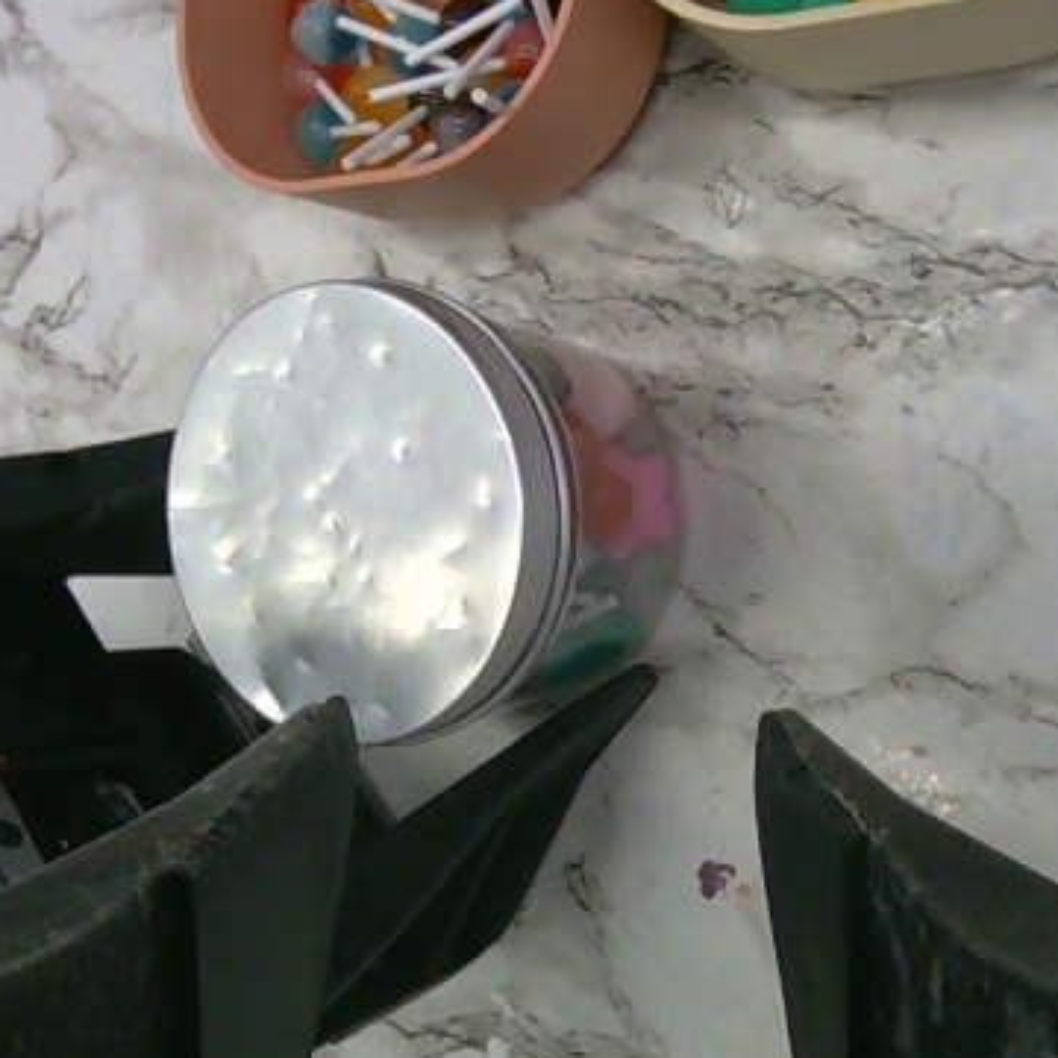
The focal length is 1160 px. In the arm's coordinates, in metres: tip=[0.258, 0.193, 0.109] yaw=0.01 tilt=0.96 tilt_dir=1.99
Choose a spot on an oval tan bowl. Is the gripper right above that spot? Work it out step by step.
Oval tan bowl: pixel (1050, 7)
Spot straight below the gripper: (805, 675)
Offset right in the image ~ 0.053 m
Offset up in the image ~ 0.107 m
Image right, in the arm's axes = (cos(yaw), sin(yaw)) = (cos(0.01), sin(0.01)) = (1.000, 0.010)
Image up, in the arm's axes = (-sin(yaw), cos(yaw)) = (-0.010, 1.000)
Move = offset right * image right + offset up * image up = 0.053 * (1.000, 0.010) + 0.107 * (-0.010, 1.000) = (0.052, 0.108) m
New position = tip + move = (0.258, 0.193) + (0.052, 0.108) = (0.310, 0.301) m
Length of the move = sqrt(0.052**2 + 0.108**2) = 0.120 m
Lined up (within 0.02 m)? 0.120 >= 0.02, so no
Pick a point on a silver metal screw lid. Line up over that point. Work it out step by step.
Silver metal screw lid: pixel (365, 477)
Spot straight below the gripper: (805, 675)
Offset right in the image ~ -0.054 m
Offset up in the image ~ 0.039 m
Image right, in the arm's axes = (cos(yaw), sin(yaw)) = (cos(0.01), sin(0.01)) = (1.000, 0.010)
Image up, in the arm's axes = (-sin(yaw), cos(yaw)) = (-0.010, 1.000)
Move = offset right * image right + offset up * image up = -0.054 * (1.000, 0.010) + 0.039 * (-0.010, 1.000) = (-0.054, 0.038) m
New position = tip + move = (0.258, 0.193) + (-0.054, 0.038) = (0.204, 0.231) m
Length of the move = sqrt((-0.054)**2 + 0.038**2) = 0.066 m
Lined up already (within 0.02 m)? 0.066 >= 0.02, so no
